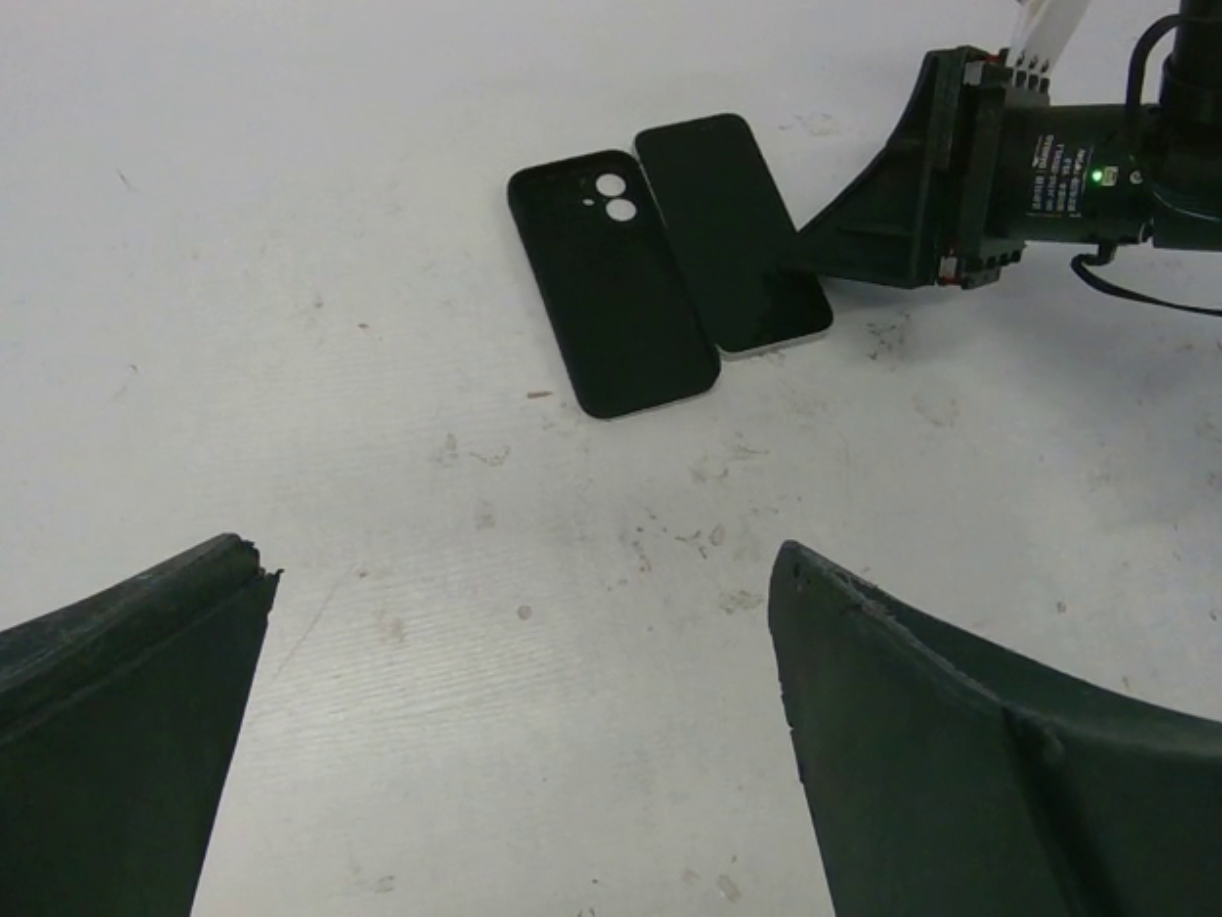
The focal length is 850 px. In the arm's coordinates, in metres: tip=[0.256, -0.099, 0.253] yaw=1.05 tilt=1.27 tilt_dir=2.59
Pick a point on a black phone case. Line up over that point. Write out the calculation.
Black phone case: pixel (638, 350)
Going straight down, the gripper lands at: (487, 703)
Gap right in the image ≈ 0.072 m
Gap up in the image ≈ 0.175 m
Image right, in the arm's axes = (cos(yaw), sin(yaw)) = (cos(1.05), sin(1.05)) = (0.498, 0.867)
Image up, in the arm's axes = (-sin(yaw), cos(yaw)) = (-0.867, 0.498)
Move = gap right × image right + gap up × image up = 0.072 × (0.498, 0.867) + 0.175 × (-0.867, 0.498) = (-0.116, 0.150) m
New position = tip + move = (0.256, -0.099) + (-0.116, 0.150) = (0.140, 0.051) m
Distance to move = √((-0.116)² + 0.150²) = 0.190 m
Already lined up (within 0.02 m)? 0.190 ≥ 0.02, so no
